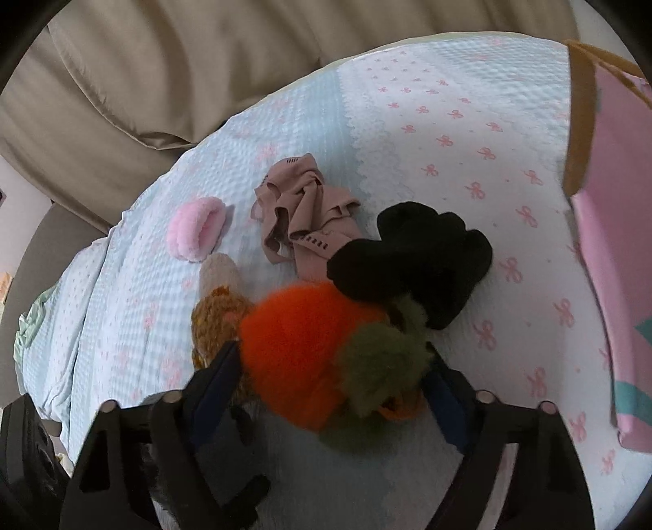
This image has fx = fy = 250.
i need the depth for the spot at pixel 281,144 The depth is 28.4 centimeters.
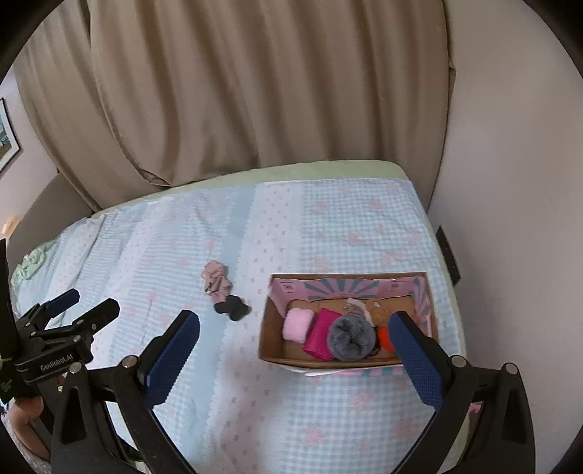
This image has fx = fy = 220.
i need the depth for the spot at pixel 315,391 The depth is 37.5 centimeters.
